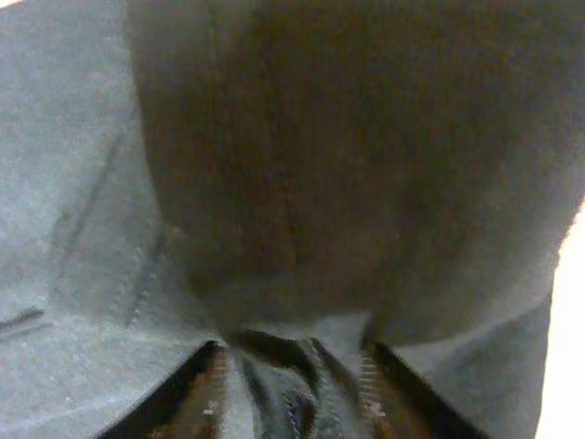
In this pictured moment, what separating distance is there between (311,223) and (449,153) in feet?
0.138

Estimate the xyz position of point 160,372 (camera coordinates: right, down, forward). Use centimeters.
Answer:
(-4.4, 5.1, 13.2)

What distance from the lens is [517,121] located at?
105mm

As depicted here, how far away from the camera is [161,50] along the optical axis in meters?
0.101

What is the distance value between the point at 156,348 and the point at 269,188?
6.7 cm

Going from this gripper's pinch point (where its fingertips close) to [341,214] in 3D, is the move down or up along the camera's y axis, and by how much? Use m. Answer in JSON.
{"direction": "up", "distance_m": 0.036}

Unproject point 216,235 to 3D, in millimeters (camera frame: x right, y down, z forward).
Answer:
(-23, 5, 118)

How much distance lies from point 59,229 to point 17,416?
0.073 meters

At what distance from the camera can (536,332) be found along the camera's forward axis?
0.128 metres

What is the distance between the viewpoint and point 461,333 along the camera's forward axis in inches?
4.90

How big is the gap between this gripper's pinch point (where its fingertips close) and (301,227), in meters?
0.037

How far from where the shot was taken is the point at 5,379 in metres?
0.137

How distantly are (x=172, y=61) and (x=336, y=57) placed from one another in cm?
4.3

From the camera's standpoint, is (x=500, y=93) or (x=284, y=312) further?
(x=284, y=312)

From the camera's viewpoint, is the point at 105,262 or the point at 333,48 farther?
the point at 105,262

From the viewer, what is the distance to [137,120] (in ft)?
0.361

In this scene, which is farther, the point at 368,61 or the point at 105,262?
the point at 105,262

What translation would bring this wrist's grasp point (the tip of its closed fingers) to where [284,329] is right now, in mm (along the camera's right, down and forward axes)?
(-2, 0, 29)

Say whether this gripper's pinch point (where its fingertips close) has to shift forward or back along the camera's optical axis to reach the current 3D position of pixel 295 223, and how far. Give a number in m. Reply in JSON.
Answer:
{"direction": "forward", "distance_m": 0.019}

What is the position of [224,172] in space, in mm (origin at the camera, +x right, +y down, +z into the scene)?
(-19, -13, 111)

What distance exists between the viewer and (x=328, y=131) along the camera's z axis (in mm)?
105

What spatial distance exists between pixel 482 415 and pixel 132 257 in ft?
0.424

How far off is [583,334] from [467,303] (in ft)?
0.178

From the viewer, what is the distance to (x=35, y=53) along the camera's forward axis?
0.332 feet

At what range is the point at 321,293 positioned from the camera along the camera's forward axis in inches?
4.73
